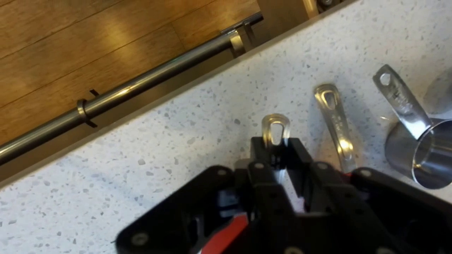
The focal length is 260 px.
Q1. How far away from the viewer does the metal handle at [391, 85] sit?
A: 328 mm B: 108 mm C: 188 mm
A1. C

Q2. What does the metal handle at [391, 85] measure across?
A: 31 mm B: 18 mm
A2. B

